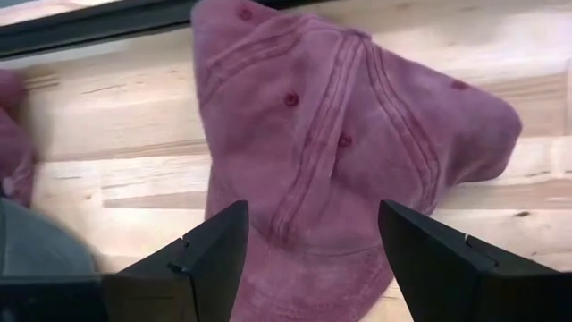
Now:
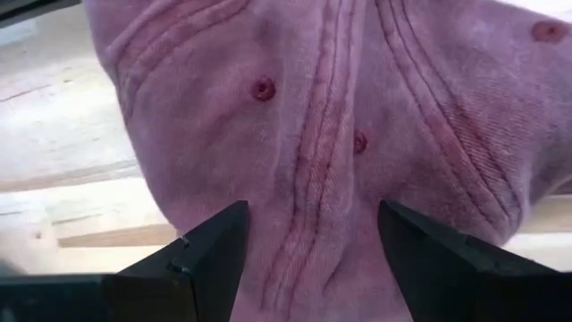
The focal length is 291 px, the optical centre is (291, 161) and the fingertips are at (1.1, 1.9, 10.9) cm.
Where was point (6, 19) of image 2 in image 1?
[109, 38]
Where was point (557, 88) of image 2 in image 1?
[463, 111]
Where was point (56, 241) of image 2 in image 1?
[101, 203]
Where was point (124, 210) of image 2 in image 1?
[162, 180]
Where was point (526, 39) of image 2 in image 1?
[448, 87]
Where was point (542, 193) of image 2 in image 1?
[454, 178]
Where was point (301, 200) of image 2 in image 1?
[303, 166]
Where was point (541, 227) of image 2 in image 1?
[452, 204]
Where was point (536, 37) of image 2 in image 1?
[453, 87]
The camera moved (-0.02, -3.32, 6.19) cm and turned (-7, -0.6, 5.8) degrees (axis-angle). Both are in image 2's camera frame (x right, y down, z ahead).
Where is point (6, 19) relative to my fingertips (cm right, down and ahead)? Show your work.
Match in image 1: (109, 38)
Lens distortion: small
Without the rotation = (109, 38) rotated by (7, 0.6, -5.8) degrees = (89, 15)
Shift in x = 89 - 6 = 83 px
Pixels from centre = 89 - 291 = -202 px
Depth = (focal length * move right - pixels from centre * move ahead) / shift = (291 * (-0.02) - (-202) * 6.19) / 83 = (-5.82 - (-1250.38)) / 83 = 1244.56 / 83 = 15.0 cm
Right of the camera = (x - centre x) * depth / focal length = (6 - 291) * 15.0 / 291 = -14.7 cm
Down from the camera = (y - centre y) * depth / focal length = (19 - 161) * 15.0 / 291 = -7.3 cm
From the fingertips = (right, down, depth) - fingertips = (-14.7, -7.3, 15.0) - (1.1, 1.9, 10.9) = (-15.8, -9.2, 4.1) cm
Between the fingers? no
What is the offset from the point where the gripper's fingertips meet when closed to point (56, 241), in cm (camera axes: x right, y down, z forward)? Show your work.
Match in image 1: (101, 203)
Lens distortion: small
Without the rotation = (101, 203) rotated by (7, 0.6, -5.8) degrees = (111, 185)
Shift in y = 185 - 241 = -56 px
Pixels from centre = 185 - 161 = 24 px
Depth = (focal length * move down - pixels from centre * move ahead) / shift = (291 * (-3.32) - 24 * 6.19) / (-56) = (-966.12 - 148.56) / (-56) = -1114.68 / (-56) = 19.9 cm
Right of the camera ~ -16.3 cm
Down from the camera ~ 5.6 cm
From the fingertips = (right, down, depth) - fingertips = (-16.3, 5.6, 19.9) - (1.1, 1.9, 10.9) = (-17.4, 3.7, 9.0) cm
Between the fingers? no
